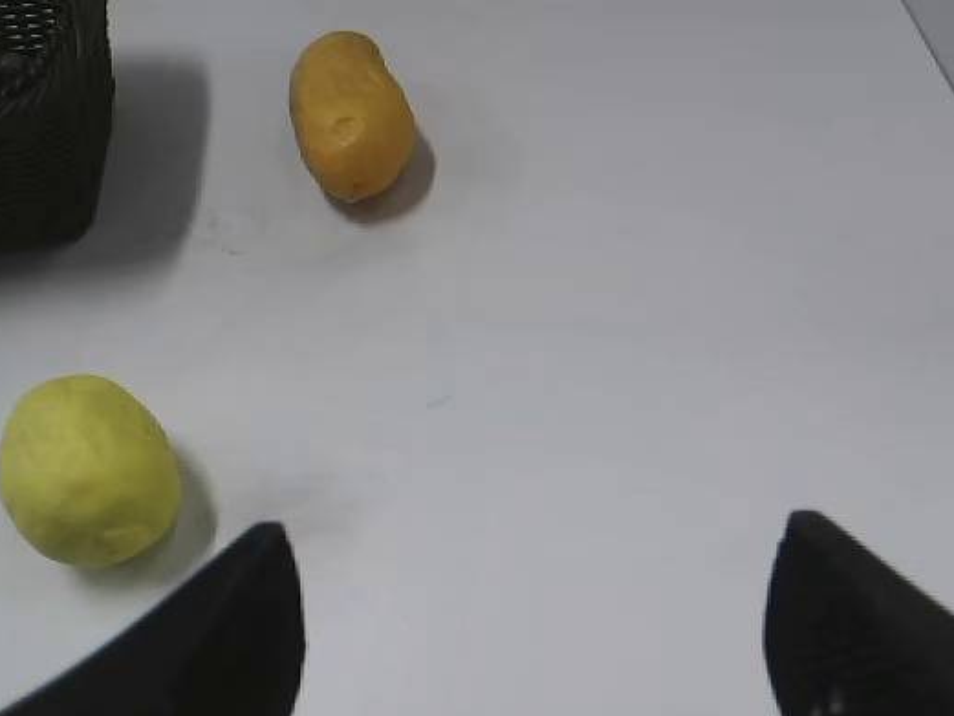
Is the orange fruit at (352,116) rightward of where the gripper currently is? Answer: no
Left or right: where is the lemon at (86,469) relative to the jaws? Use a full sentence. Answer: Relative to the gripper, the lemon at (86,469) is on the left.
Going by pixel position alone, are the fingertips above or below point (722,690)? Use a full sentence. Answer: In the 2D image, the fingertips are above point (722,690).
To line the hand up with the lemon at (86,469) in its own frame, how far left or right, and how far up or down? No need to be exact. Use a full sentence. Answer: In the gripper frame, pointing the fingers straight at the lemon at (86,469) calls for a shift of 15 cm left and 8 cm down.
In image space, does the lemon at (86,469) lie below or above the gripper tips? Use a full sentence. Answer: The lemon at (86,469) appears above the gripper tips in the image.
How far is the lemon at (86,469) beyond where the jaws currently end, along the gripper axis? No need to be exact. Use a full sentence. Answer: The fingertips would draw even with the lemon at (86,469) after a forward move of 18 cm.
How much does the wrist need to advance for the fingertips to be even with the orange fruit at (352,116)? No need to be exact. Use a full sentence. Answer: Projected onto the approach axis, the distance from the fingertips to the orange fruit at (352,116) comes to 33 cm.
